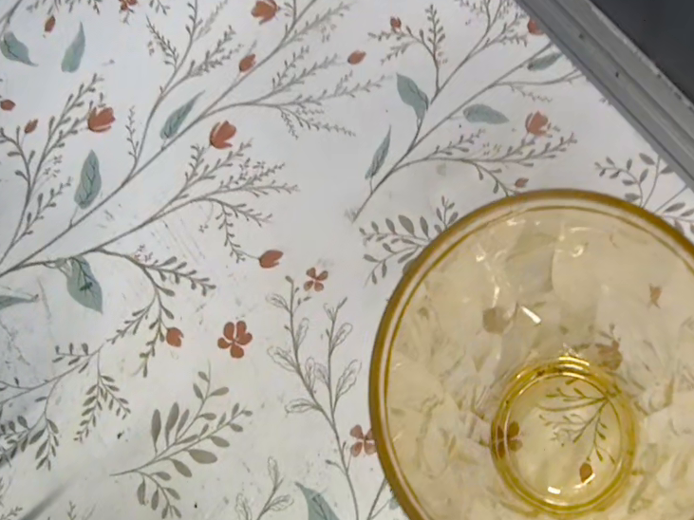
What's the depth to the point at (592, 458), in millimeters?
About 245 mm.

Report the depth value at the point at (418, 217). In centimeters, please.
About 30.7 cm.

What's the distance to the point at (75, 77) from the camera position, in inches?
About 15.9 in.

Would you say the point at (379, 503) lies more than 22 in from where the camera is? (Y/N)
N.

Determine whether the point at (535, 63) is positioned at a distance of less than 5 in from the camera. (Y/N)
N.

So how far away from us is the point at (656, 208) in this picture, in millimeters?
About 268 mm.

